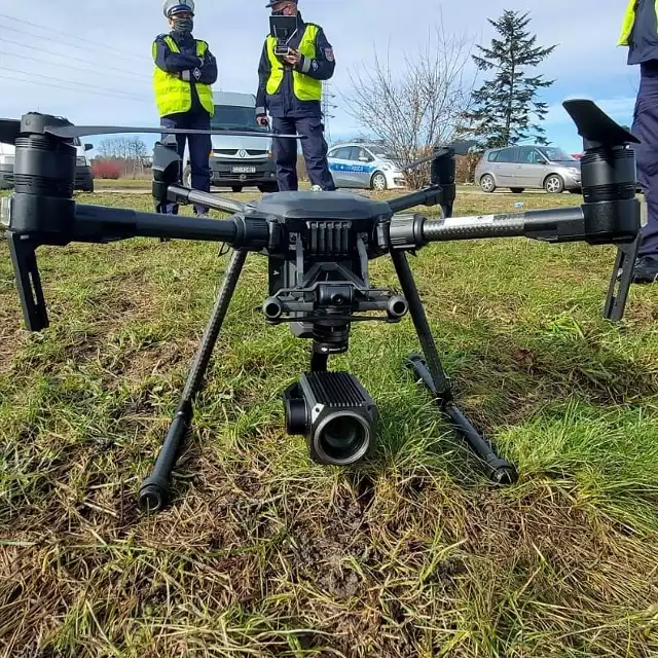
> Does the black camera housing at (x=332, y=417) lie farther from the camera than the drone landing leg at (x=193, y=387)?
No
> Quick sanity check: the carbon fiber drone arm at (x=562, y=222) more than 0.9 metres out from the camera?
No
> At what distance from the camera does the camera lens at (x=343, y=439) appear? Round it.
Roughly 73 centimetres
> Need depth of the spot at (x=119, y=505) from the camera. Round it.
Roughly 88 centimetres
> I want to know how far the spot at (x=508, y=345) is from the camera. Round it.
Roughly 127 centimetres
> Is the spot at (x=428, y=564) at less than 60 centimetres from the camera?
No
